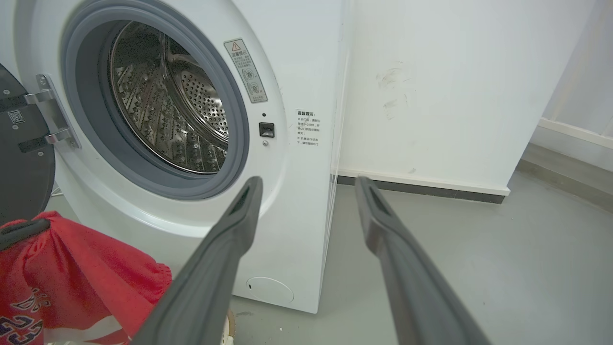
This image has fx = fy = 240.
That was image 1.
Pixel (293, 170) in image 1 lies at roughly 352 mm from the camera.
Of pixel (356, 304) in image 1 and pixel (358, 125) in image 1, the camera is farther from pixel (358, 125) in image 1.
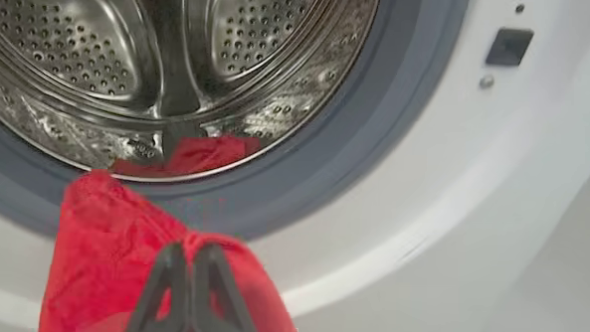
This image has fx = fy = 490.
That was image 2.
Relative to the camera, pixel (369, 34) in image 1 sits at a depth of 734 mm.
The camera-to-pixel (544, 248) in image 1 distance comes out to 742 mm.
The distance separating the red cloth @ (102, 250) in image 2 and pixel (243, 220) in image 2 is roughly 104 mm.
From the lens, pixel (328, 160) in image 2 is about 355 mm away.
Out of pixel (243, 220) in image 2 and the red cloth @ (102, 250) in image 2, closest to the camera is the red cloth @ (102, 250) in image 2.
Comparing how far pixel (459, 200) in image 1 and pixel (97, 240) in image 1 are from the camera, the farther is pixel (459, 200) in image 1.
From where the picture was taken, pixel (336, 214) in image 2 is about 380 mm away.
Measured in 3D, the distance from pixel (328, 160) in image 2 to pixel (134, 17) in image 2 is 398 mm.
